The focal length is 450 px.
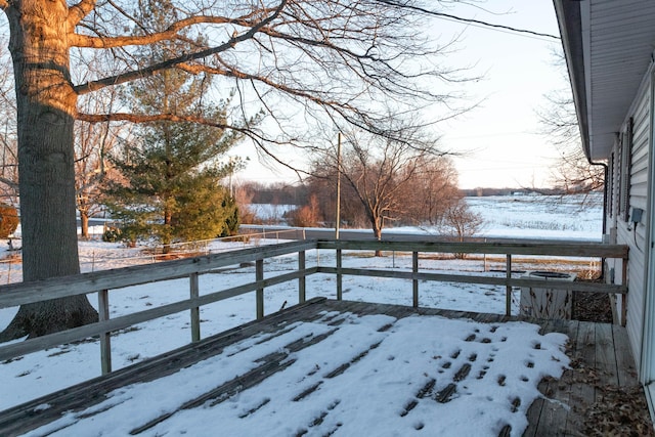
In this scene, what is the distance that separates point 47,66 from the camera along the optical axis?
6262mm

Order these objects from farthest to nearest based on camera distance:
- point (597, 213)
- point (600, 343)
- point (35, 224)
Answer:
1. point (597, 213)
2. point (35, 224)
3. point (600, 343)

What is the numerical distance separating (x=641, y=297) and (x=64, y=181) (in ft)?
22.9

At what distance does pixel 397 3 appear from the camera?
20.5 feet

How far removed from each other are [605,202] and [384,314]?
1024 centimetres

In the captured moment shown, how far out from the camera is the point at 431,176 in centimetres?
2211

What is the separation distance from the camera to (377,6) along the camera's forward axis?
6.63 m

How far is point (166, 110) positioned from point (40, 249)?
17.3 feet

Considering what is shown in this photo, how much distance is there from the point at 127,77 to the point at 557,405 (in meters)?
6.90

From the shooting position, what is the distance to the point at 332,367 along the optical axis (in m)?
3.36

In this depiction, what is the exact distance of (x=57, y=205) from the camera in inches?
250

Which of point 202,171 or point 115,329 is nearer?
point 115,329

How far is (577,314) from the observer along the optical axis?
305 inches

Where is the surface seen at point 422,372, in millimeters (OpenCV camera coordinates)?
(685, 1110, 3229)

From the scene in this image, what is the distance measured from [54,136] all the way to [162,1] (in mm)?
2959

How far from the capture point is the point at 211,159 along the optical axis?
18047 mm

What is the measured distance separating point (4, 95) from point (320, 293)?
35.1 feet

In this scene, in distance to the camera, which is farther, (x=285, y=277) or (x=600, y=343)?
(x=285, y=277)

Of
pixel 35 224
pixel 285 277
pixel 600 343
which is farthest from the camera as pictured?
pixel 35 224

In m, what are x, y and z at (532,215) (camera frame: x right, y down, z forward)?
(18.71, -0.28, 40.69)

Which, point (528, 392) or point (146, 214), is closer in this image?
point (528, 392)

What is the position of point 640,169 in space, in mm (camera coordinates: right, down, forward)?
(3029, -476, 4324)

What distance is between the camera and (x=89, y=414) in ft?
8.59
